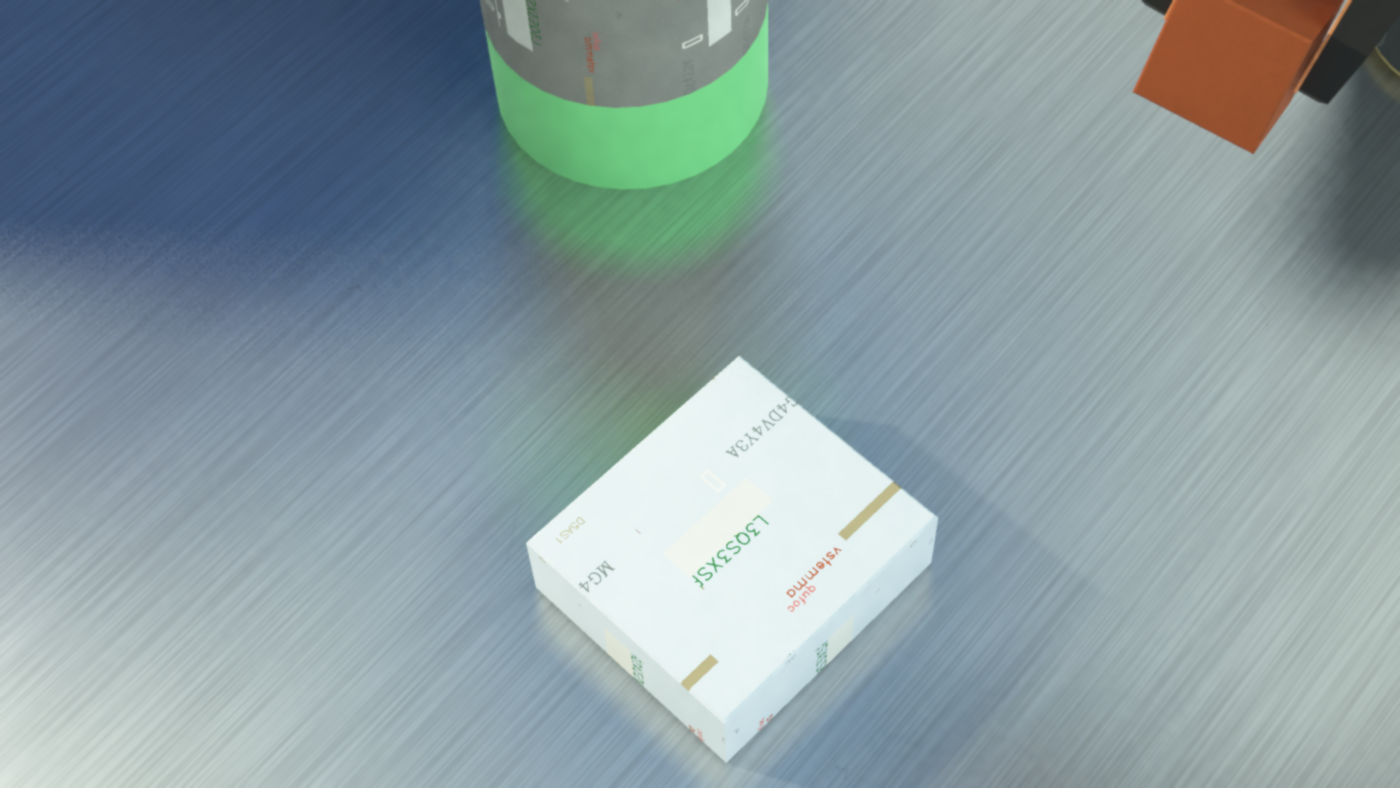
Q: Given the spot at pixel <339, 388> and the spot at pixel <683, 666>, return the one closer to the camera.
A: the spot at pixel <683, 666>
Q: distance from camera to the box located at <732, 555>? (Unit: centimeters) A rough figure will do.
A: 53 centimeters
Q: Tell me how far into the scene the spot at pixel <309, 122> sits, measured from the camera. (Unit: centimeters) A rough figure will do.
A: 65 centimeters
Q: dist the spot at pixel <738, 503> to the spot at pixel <559, 68>? (Unit: centimeters) A rough figure will do.
A: 14 centimeters
Q: What's the camera's distance to the spot at pixel <559, 68>? (Unit: centimeters) A rough figure will do.
A: 59 centimeters
